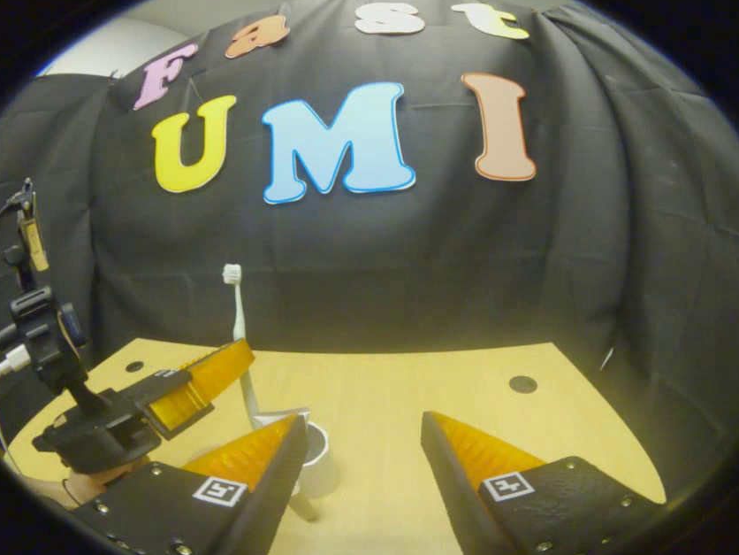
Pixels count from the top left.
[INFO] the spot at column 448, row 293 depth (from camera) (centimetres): 62
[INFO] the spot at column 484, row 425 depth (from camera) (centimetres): 34
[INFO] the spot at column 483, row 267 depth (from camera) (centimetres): 60
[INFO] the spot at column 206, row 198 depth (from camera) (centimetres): 67
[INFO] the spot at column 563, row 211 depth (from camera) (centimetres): 54
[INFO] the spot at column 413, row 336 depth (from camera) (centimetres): 65
